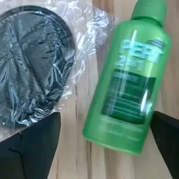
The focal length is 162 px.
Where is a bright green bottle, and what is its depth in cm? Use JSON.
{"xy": [130, 94], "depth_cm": 9.4}
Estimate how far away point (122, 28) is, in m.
0.11
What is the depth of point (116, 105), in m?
0.09
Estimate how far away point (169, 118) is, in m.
0.09
